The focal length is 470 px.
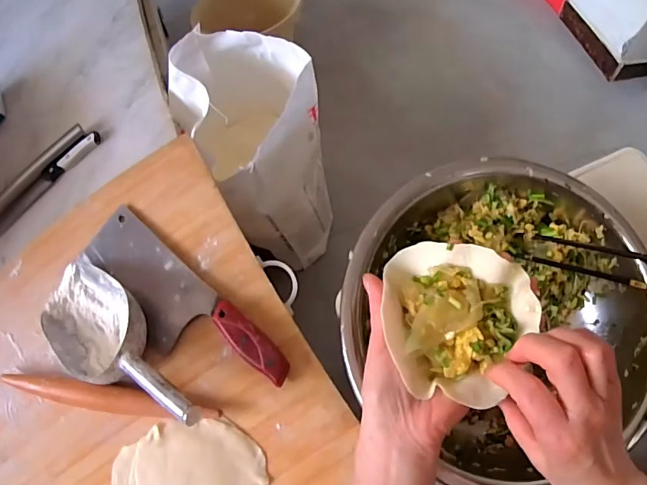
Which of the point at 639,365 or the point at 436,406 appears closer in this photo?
the point at 436,406

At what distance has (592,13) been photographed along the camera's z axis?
3.609 ft

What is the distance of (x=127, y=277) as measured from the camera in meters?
0.516

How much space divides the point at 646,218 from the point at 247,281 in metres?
0.508

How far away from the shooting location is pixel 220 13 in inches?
39.61

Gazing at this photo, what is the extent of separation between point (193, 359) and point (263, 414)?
95 mm

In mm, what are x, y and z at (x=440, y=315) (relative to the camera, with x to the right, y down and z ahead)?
(83, 52, 324)

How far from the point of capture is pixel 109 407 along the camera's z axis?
1.442 ft

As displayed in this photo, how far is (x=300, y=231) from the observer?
2.825ft

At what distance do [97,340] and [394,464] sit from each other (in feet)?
1.216

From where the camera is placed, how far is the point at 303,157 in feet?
2.347

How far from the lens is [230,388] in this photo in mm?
457

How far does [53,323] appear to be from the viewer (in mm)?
495

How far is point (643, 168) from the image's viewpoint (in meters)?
0.559

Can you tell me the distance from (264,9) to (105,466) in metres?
0.952

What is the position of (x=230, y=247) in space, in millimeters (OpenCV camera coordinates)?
(-105, 4, 525)

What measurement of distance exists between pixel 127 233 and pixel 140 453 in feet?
0.828

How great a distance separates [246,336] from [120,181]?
292 mm

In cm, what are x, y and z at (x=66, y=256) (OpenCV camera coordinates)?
(-33.4, 0.6, 54.1)
